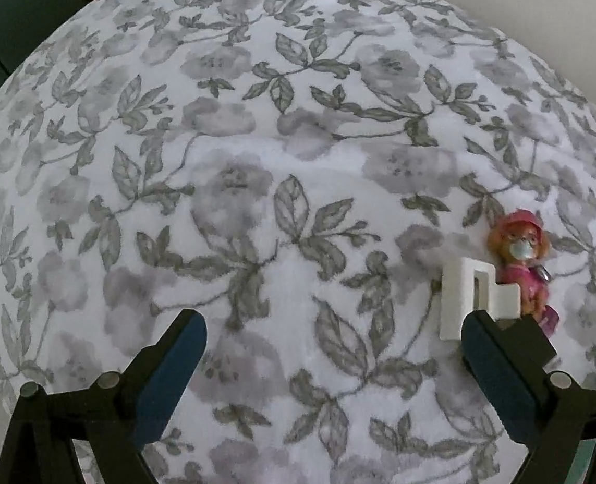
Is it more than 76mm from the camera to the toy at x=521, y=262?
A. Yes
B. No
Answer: A
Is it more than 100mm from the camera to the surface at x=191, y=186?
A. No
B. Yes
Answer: B
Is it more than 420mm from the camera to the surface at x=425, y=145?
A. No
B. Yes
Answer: A
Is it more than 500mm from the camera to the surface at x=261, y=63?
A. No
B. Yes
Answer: A
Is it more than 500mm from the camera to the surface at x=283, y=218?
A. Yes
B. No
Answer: B
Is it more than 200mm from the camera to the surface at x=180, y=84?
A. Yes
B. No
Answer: A
